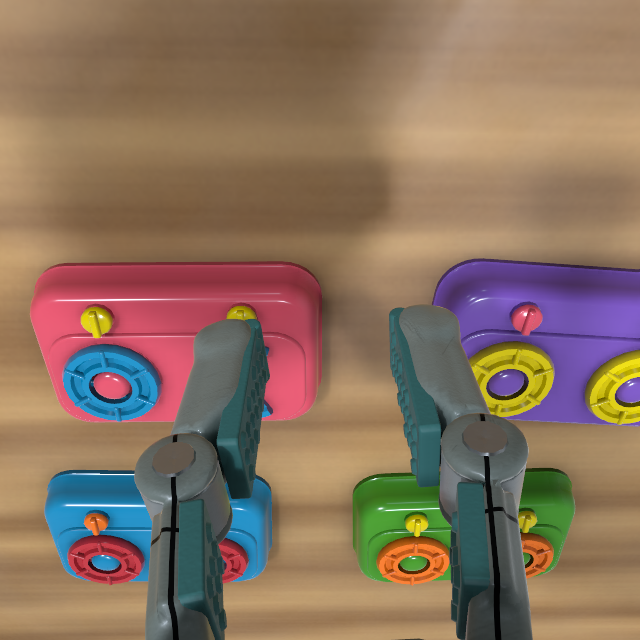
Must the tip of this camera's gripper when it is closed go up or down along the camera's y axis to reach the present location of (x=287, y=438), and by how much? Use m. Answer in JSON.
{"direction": "down", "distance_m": 0.036}

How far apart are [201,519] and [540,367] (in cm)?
14.3

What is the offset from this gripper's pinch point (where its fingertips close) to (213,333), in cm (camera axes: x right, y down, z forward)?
(-2.3, -0.8, 0.0)

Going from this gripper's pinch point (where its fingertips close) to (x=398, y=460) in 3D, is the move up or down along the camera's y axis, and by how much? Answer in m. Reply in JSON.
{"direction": "down", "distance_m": 0.047}

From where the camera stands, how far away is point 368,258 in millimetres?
195

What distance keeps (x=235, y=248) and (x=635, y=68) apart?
0.123m

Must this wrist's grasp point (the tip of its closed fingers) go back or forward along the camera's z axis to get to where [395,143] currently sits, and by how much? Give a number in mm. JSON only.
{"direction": "forward", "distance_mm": 54}

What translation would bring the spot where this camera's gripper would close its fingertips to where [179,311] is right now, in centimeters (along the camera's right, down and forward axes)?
(-4.5, -1.4, 6.7)

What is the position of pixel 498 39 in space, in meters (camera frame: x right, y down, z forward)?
(0.046, -0.073, 0.158)

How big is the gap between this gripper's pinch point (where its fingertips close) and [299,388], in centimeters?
8.6

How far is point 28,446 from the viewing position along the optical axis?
243 mm

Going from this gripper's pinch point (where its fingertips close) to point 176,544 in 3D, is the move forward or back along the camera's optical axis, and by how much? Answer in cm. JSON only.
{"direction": "back", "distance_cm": 3.6}

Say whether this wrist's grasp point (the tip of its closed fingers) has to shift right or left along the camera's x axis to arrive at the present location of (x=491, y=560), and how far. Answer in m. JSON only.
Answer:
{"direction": "right", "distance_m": 0.020}

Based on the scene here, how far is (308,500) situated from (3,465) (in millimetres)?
127

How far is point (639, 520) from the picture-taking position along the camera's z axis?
0.278 metres

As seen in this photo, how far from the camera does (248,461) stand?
103 mm

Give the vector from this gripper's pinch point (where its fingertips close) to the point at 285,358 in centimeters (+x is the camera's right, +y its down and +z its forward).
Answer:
(-1.3, 0.1, 7.7)

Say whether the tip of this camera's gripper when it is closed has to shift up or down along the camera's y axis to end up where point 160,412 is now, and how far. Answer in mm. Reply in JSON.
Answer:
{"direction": "down", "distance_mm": 21}

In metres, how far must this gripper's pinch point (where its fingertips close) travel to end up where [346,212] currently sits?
0.079

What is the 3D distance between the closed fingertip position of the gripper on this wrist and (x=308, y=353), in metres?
0.078
